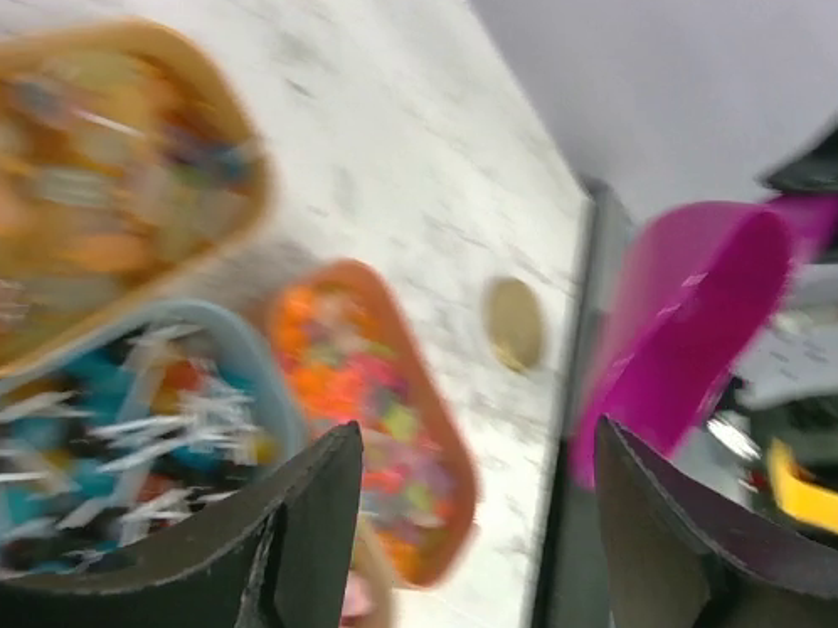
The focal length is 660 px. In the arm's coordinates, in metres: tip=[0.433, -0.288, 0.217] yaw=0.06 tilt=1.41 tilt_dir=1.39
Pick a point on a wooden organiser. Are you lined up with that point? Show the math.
Wooden organiser: pixel (142, 39)
Where the gripper would land if lowered vertically: (79, 515)
Gap right in the image ≈ -0.030 m (measured parallel to the ground, though from here the point appears right of the landing spot)
Gap up in the image ≈ 0.204 m
Image right, in the arm's axes = (cos(yaw), sin(yaw)) = (cos(0.06), sin(0.06)) = (0.998, 0.060)
Image up, in the arm's axes = (-sin(yaw), cos(yaw)) = (-0.060, 0.998)
Move = gap right × image right + gap up × image up = -0.030 × (0.998, 0.060) + 0.204 × (-0.060, 0.998) = (-0.042, 0.202) m
New position = tip + move = (0.433, -0.288) + (-0.042, 0.202) = (0.391, -0.086) m
Distance to move = √((-0.042)² + 0.202²) = 0.206 m
Lined up (within 0.02 m)? 0.206 ≥ 0.02, so no
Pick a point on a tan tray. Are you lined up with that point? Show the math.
Tan tray: pixel (369, 561)
Where the gripper would land if lowered vertically: (79, 515)
Gap right in the image ≈ 0.141 m
Gap up in the image ≈ -0.006 m
Image right, in the arm's axes = (cos(yaw), sin(yaw)) = (cos(0.06), sin(0.06)) = (0.998, 0.060)
Image up, in the arm's axes = (-sin(yaw), cos(yaw)) = (-0.060, 0.998)
Move = gap right × image right + gap up × image up = 0.141 × (0.998, 0.060) + (-0.006) × (-0.060, 0.998) = (0.141, 0.002) m
New position = tip + move = (0.433, -0.288) + (0.141, 0.002) = (0.574, -0.286) m
Distance to move = √(0.141² + 0.002²) = 0.141 m
Lined up (within 0.02 m)? 0.141 ≥ 0.02, so no
